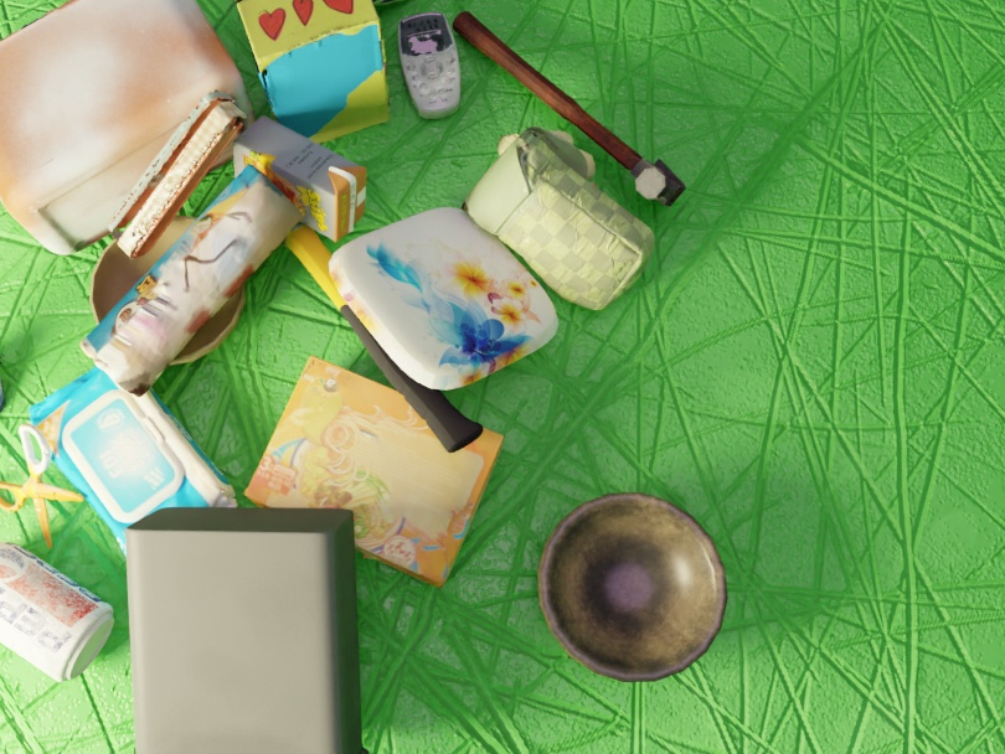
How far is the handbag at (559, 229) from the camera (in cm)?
109.7
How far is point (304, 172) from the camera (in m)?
1.06
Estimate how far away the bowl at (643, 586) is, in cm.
101.4
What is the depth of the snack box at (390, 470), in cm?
104.9
